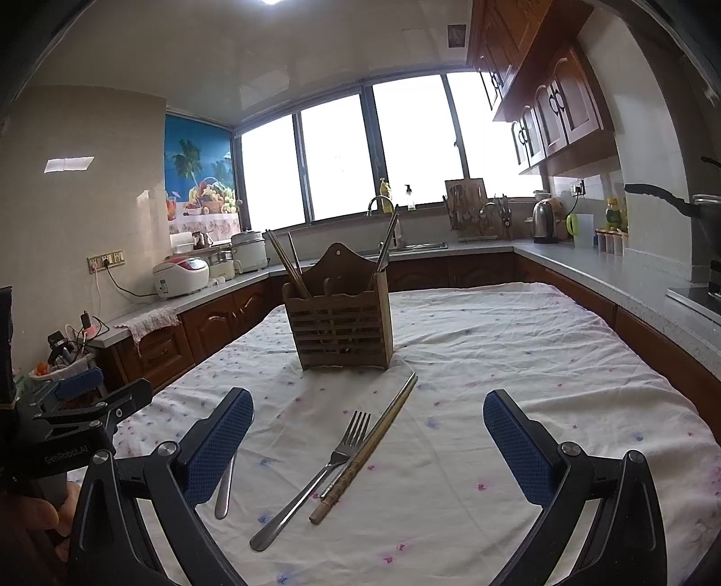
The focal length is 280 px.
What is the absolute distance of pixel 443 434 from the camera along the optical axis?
249 millimetres

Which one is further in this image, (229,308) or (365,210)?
(365,210)

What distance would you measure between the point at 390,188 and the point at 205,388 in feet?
6.246

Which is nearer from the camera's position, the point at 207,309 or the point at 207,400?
the point at 207,400

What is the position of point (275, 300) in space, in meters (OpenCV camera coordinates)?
(-0.575, -0.049, 1.700)

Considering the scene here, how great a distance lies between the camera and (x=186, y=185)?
5.485 feet

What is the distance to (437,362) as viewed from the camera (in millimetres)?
391

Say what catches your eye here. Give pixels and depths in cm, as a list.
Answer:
- wooden slatted utensil holder [341, 330]: 40.2 cm

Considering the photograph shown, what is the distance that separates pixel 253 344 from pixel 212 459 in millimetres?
544

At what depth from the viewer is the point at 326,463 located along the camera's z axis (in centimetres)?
23.2

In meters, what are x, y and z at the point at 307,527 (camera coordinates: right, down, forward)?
(-0.045, 0.168, 0.161)

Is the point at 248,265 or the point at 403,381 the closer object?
the point at 403,381

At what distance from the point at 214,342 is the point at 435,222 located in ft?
5.278

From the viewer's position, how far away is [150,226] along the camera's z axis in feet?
4.253

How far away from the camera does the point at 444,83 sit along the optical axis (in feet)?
5.338

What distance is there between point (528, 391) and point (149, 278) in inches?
72.25

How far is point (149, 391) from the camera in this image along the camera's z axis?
0.475 feet

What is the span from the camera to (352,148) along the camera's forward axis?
2007 millimetres
